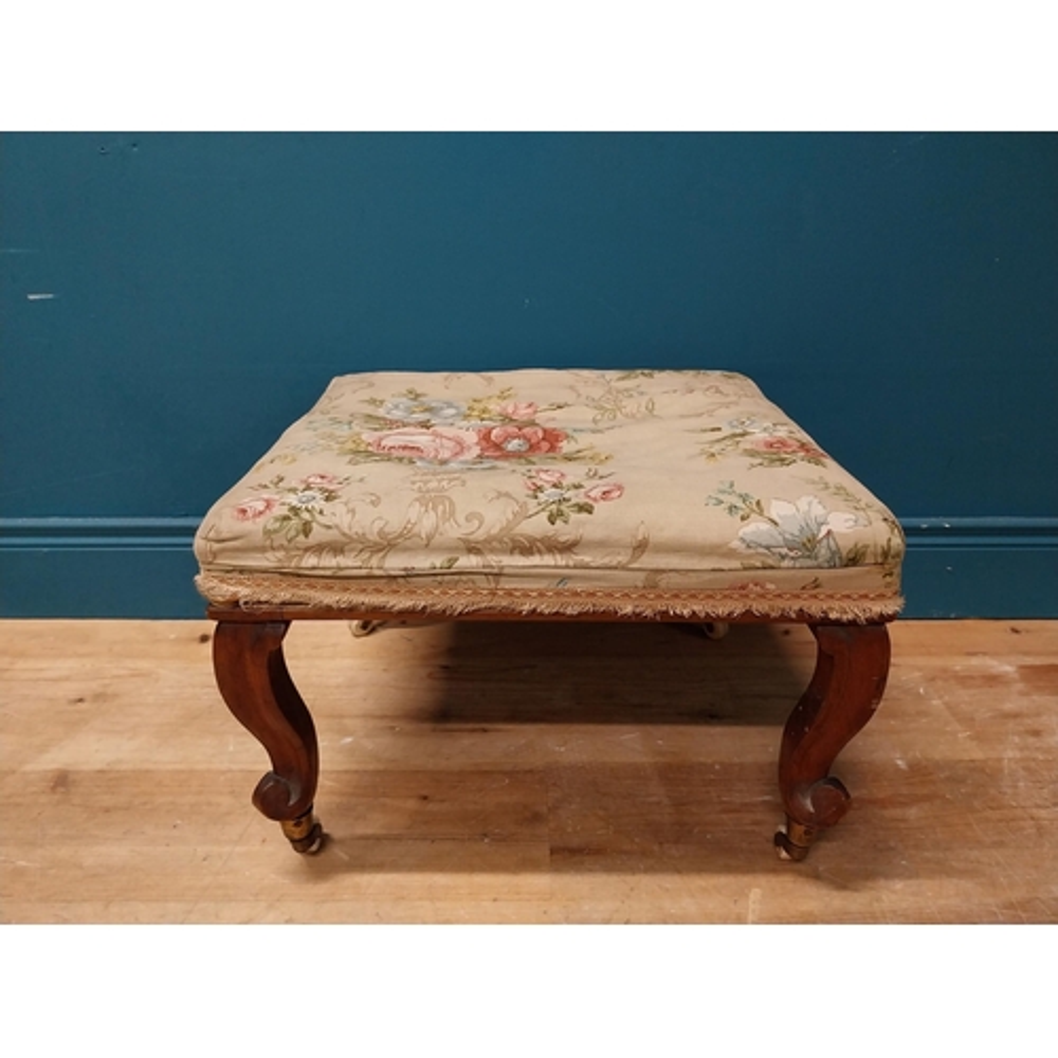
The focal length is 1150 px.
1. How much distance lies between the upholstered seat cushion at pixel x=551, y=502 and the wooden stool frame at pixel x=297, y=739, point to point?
0.271 m.
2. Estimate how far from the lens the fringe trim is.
0.829 m.
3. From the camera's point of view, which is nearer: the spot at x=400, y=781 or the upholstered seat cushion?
The upholstered seat cushion.
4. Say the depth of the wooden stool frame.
0.884 m.
